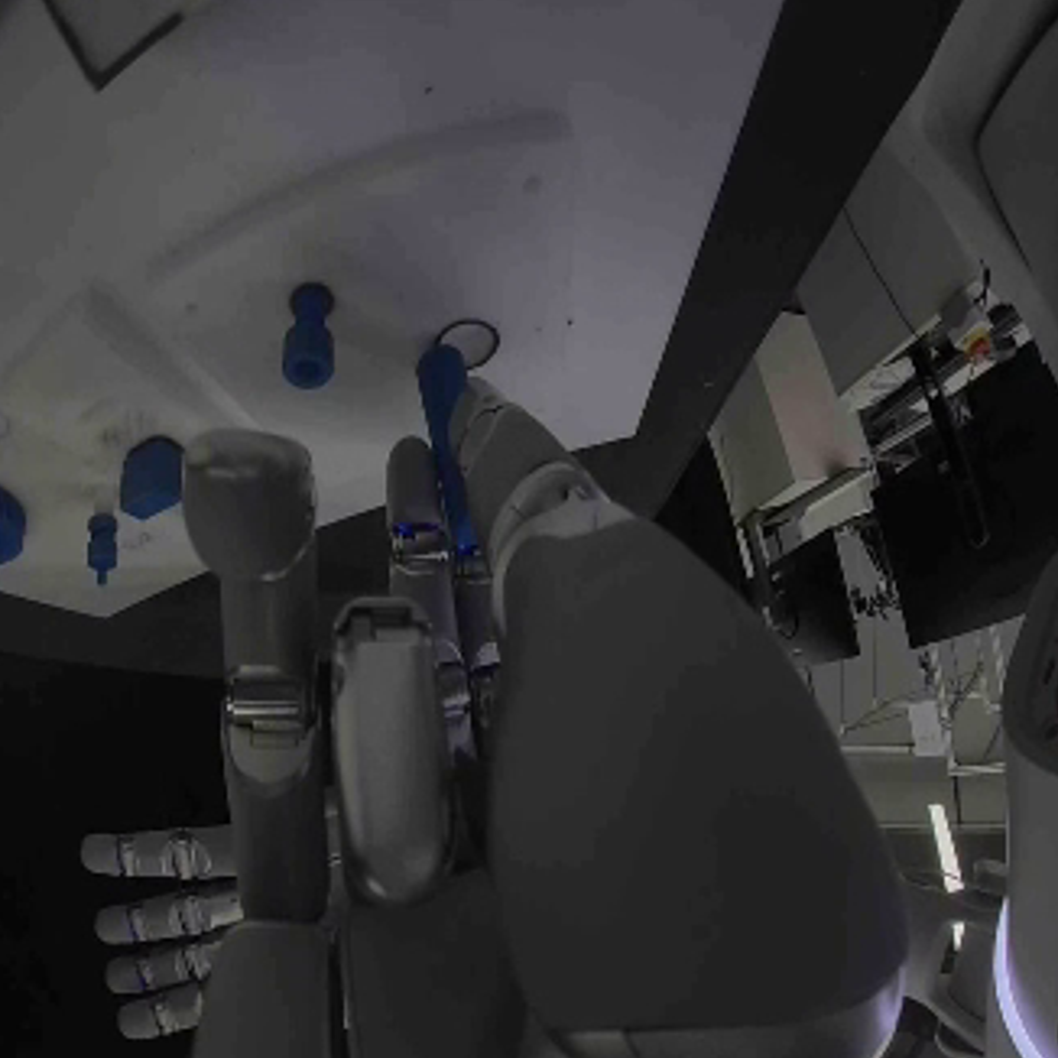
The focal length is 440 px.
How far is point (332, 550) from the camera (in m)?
0.256
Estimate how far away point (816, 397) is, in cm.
135.9
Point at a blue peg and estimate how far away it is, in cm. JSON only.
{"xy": [313, 329], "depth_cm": 9.1}
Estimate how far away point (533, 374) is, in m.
0.162
